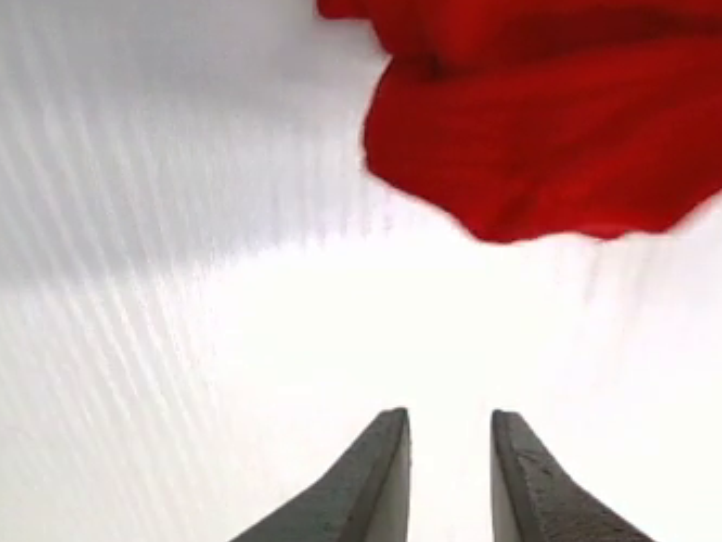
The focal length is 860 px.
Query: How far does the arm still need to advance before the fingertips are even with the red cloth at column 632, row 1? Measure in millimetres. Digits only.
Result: 47
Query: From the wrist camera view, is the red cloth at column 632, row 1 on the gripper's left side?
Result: No
